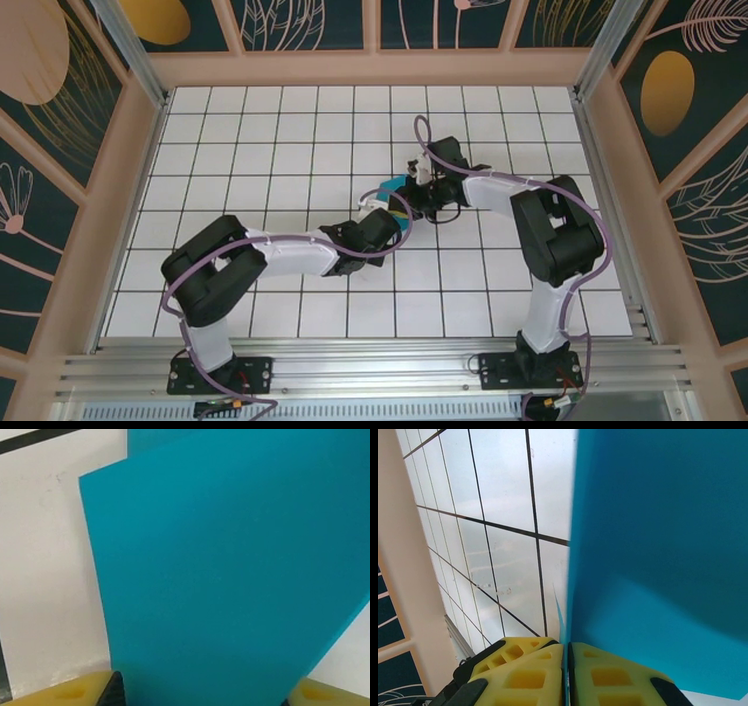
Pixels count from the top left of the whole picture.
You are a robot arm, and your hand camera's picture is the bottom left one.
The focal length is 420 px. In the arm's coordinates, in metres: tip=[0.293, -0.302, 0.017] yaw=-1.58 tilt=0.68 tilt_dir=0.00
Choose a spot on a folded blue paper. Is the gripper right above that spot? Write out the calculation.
Folded blue paper: at (275, 547)
Spot straight below the gripper: (194, 691)
Offset right in the picture ≈ 0.016 m
Offset up in the picture ≈ 0.030 m
Picture right, in the arm's axes = (cos(yaw), sin(yaw)) = (cos(-1.58), sin(-1.58)) = (-0.009, -1.000)
Picture up, in the arm's axes = (-sin(yaw), cos(yaw)) = (1.000, -0.009)
Move = offset right × picture right + offset up × picture up = 0.016 × (-0.009, -1.000) + 0.030 × (1.000, -0.009) = (0.030, -0.016) m
Target = tip + move = (0.293, -0.302) + (0.030, -0.016) = (0.323, -0.318) m
Length of the move = √(0.030² + (-0.016)²) = 0.034 m
Lined up (within 0.02 m)? 0.034 ≥ 0.02, so no
